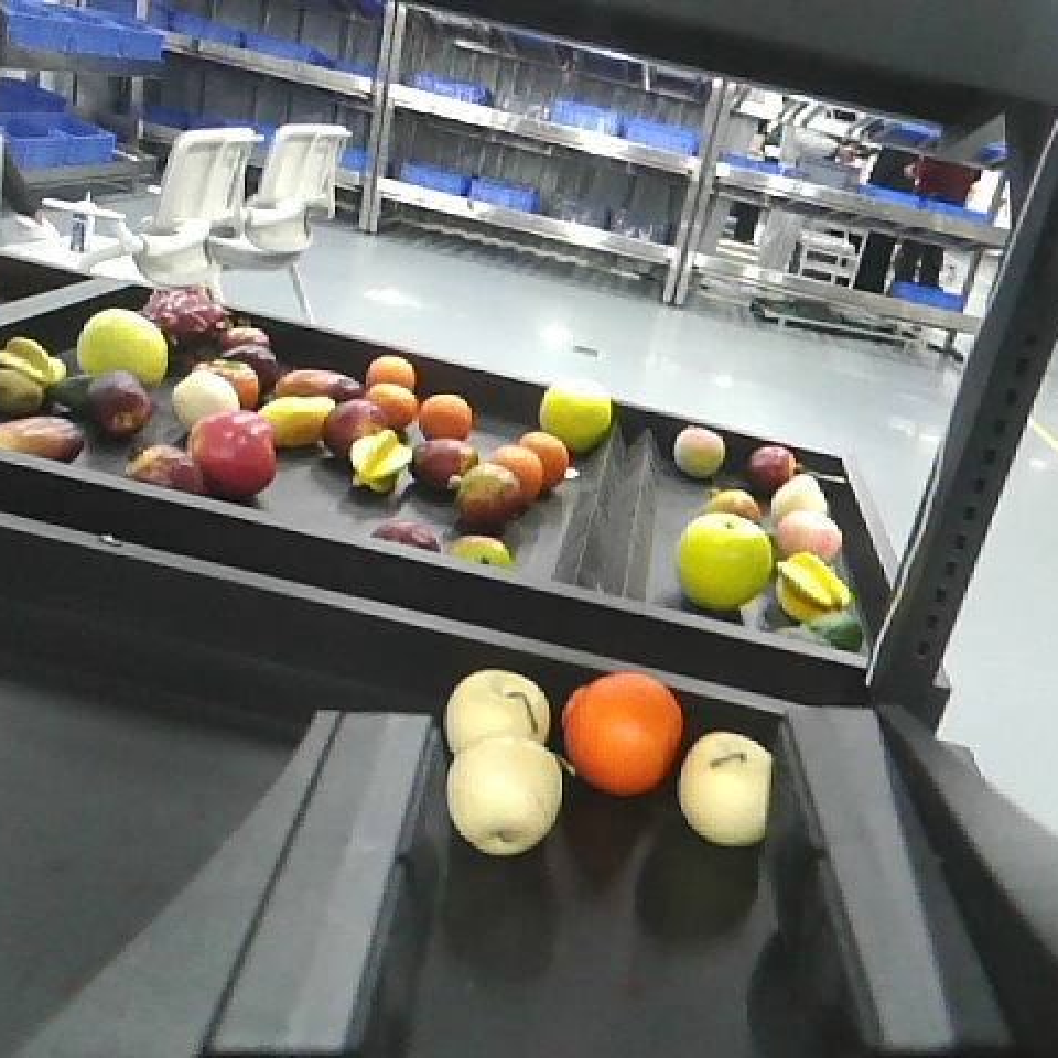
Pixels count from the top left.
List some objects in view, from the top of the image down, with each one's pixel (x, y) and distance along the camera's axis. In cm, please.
1. white high chair: [201, 188], 283.7 cm
2. white high chair: [274, 230], 352.2 cm
3. green apple: [111, 338], 135.4 cm
4. orange fruit: [386, 369], 158.8 cm
5. orange fruit: [400, 404], 149.9 cm
6. green apple: [578, 413], 157.0 cm
7. orange fruit: [441, 415], 148.2 cm
8. orange fruit: [547, 448], 139.5 cm
9. red apple: [234, 455], 115.8 cm
10. orange fruit: [523, 461], 133.3 cm
11. green apple: [726, 560], 116.7 cm
12. green apple: [492, 702], 83.0 cm
13. orange fruit: [622, 730], 82.3 cm
14. green apple: [724, 776], 80.3 cm
15. green apple: [503, 794], 74.0 cm

